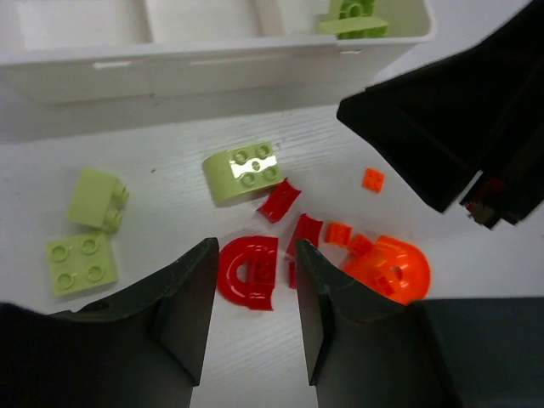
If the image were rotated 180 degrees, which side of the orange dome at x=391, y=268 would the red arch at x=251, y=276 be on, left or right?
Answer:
Right
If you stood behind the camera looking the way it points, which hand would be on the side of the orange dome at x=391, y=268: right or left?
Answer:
Right
